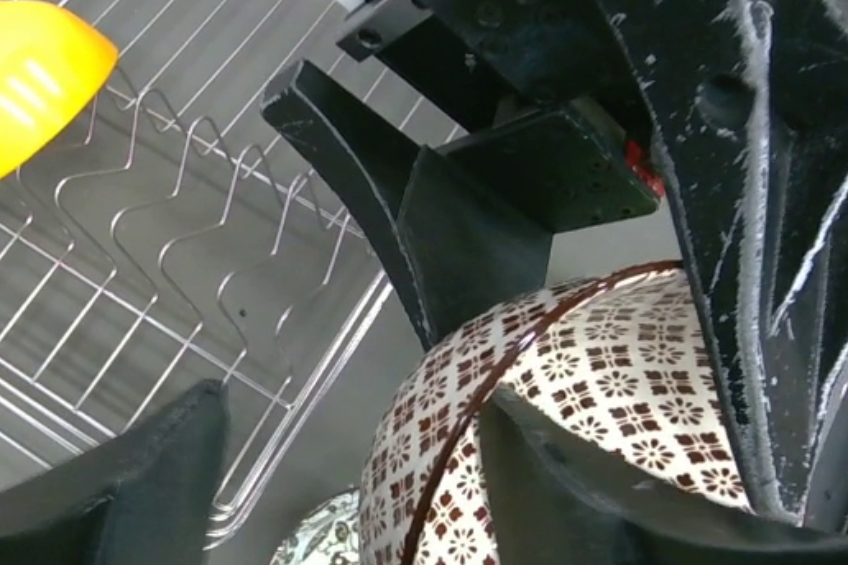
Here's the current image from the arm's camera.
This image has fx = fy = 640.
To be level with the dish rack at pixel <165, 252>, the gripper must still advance 20.1 cm.
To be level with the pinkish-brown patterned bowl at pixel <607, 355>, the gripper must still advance 1.1 cm.
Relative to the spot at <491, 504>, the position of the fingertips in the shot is higher.
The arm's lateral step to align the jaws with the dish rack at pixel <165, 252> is 11.3 cm left.
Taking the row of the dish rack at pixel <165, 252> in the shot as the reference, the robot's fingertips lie below it.
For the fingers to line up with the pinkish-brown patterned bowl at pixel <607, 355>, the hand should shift 6.3 cm right.
